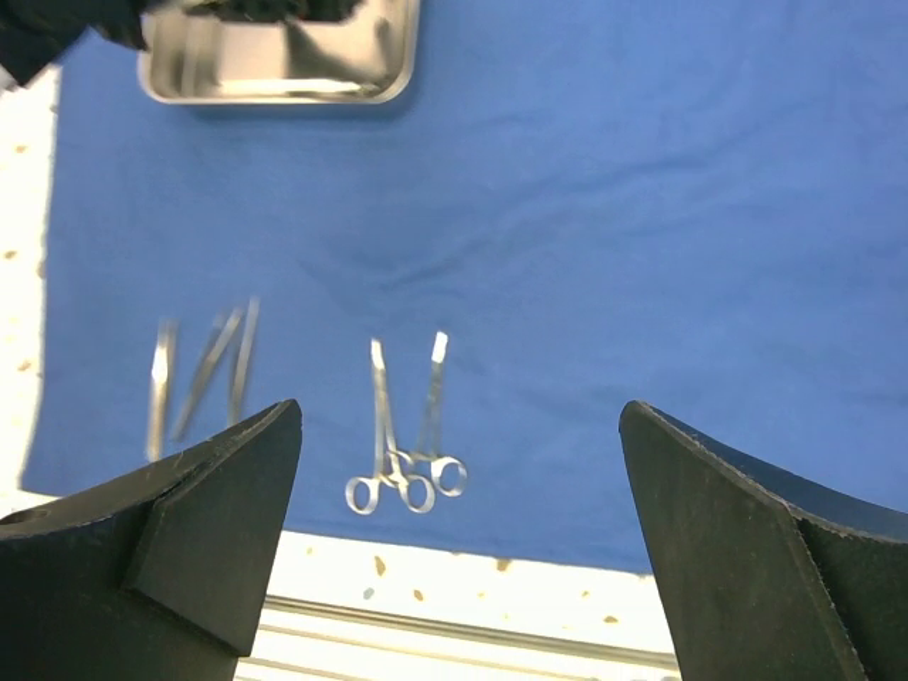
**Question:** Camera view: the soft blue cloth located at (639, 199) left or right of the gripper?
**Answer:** Looks like right.

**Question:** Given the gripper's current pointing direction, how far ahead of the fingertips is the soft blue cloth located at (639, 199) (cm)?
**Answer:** It's 26.8 cm.

